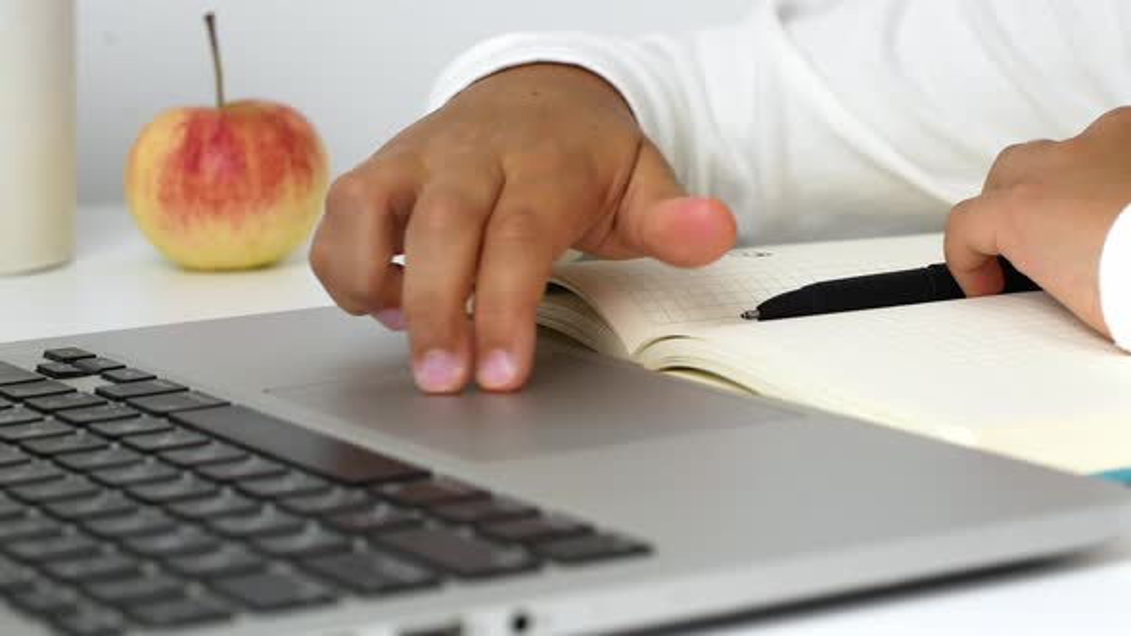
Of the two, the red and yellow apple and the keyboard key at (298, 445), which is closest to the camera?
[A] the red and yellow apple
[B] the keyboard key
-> B
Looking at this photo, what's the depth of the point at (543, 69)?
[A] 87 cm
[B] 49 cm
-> A
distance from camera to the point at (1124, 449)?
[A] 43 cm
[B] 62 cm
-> B
